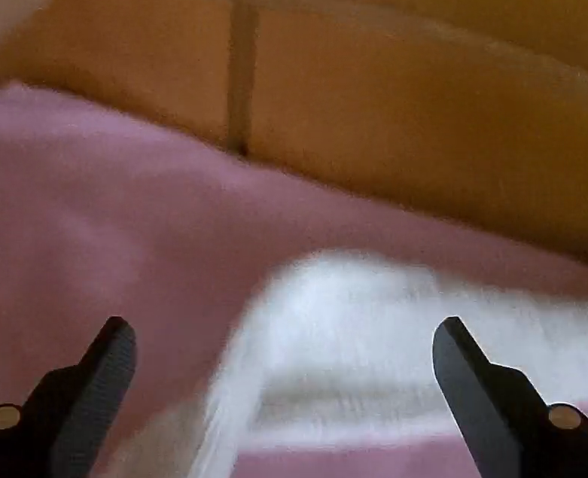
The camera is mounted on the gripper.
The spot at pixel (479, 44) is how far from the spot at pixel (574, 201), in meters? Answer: Roughly 0.170 meters.
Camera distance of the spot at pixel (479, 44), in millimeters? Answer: Roughly 312 millimeters.
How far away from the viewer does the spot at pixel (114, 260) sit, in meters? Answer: Roughly 0.293 meters.
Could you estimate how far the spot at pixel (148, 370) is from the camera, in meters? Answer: Roughly 0.240 meters.
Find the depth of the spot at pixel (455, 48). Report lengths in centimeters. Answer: Roughly 32.1 centimeters.
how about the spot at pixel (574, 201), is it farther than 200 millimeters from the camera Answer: Yes.
